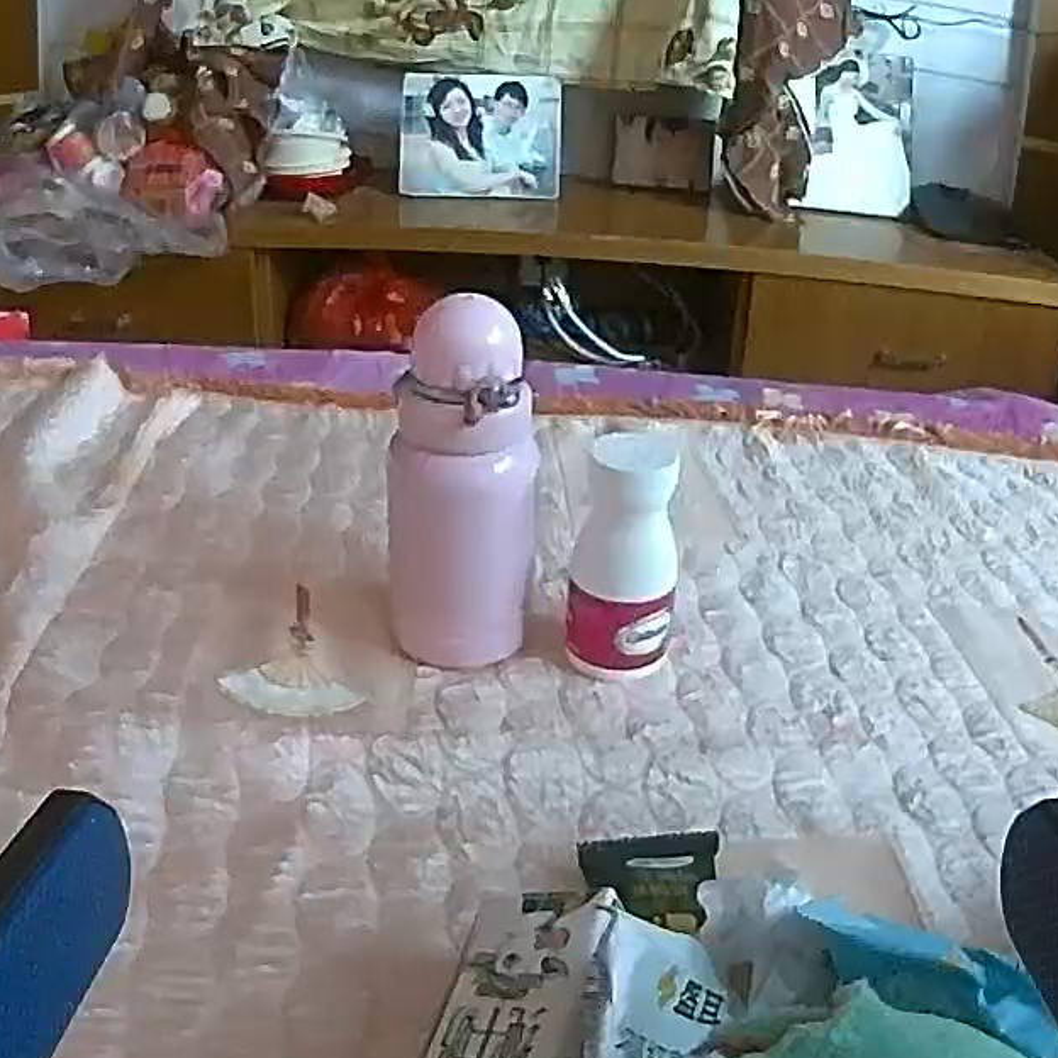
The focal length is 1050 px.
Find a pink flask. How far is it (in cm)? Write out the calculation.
Location: (462, 445)
Edges: (389, 481), (536, 481)
Span in pixels = 536 − 389 = 147 px
Real span ≈ 6.3 cm
Distance = focal length × real span / span in pixels = 1050 × 6.3 / 147 = 45.0 cm
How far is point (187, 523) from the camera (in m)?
0.577
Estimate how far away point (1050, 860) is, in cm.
9.6
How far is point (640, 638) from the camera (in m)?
0.466
